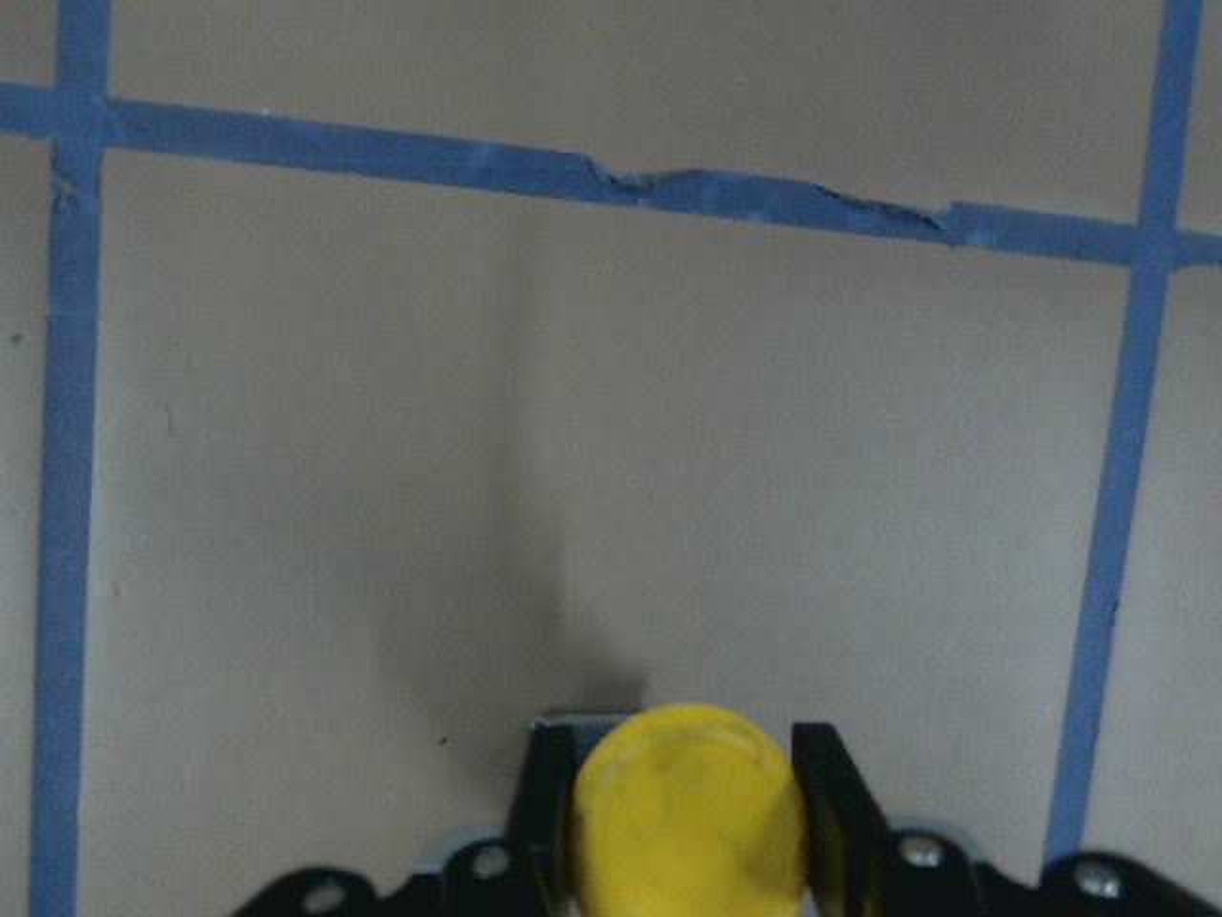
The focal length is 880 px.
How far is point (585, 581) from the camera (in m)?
0.201
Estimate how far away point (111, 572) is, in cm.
18.9
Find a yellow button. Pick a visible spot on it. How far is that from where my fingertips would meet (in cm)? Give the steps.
Where the fingertips would meet: pixel (682, 784), depth: about 16.0 cm
Yellow button: pixel (690, 822), depth: about 13.8 cm
Forward = object depth - fingertip depth = 13.8 - 16.0 = -2.2 cm
Right of the fingertips: about 0.0 cm
Down from the fingertips: about -0.2 cm
Distance = sqrt(forward^2 + right^2 + down^2) = sqrt((-2.2)^2 + 0.0^2 + (-0.2)^2) = 2.2 cm
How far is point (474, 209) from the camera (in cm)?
18.9
